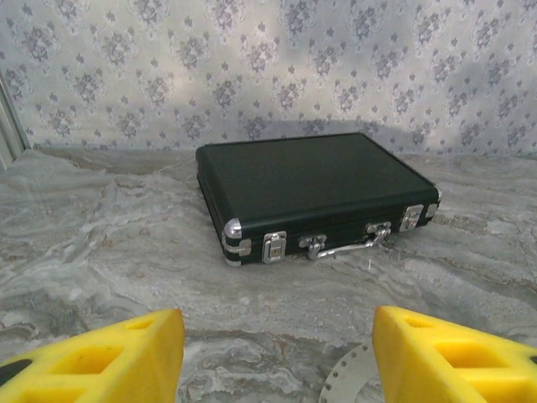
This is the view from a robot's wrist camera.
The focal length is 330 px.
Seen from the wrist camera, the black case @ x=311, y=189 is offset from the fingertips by 4.4 cm to the right.
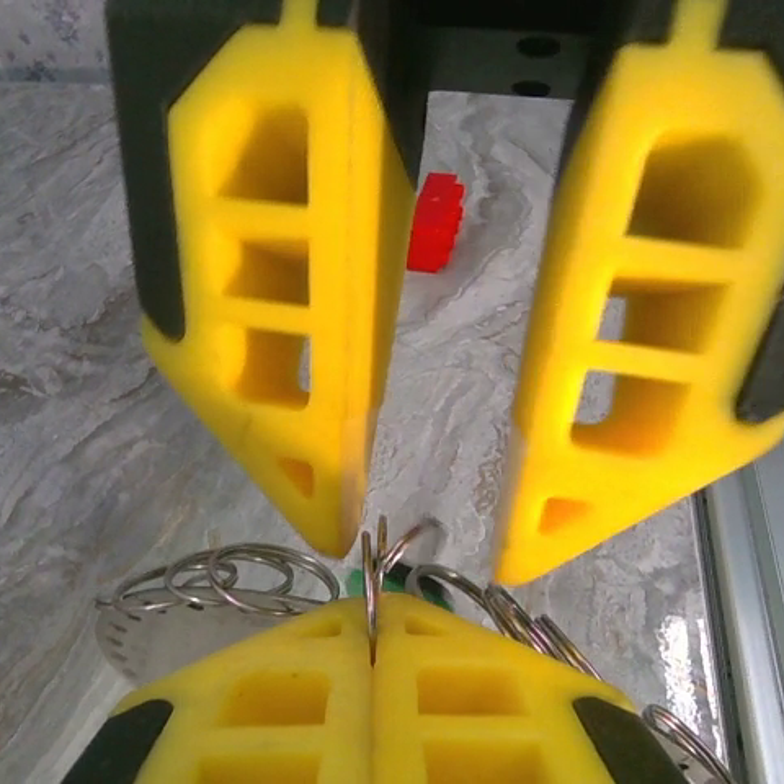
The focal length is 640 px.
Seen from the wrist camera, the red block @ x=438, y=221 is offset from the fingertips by 4.2 cm to the right.
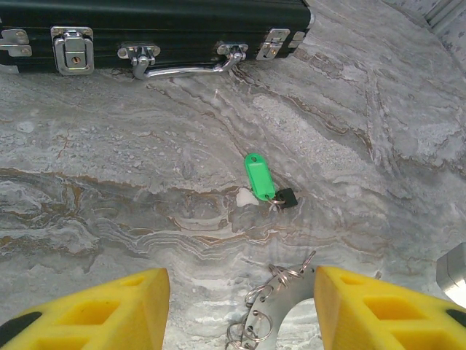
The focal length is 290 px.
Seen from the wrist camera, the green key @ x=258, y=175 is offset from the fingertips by 1.7 cm to the right.
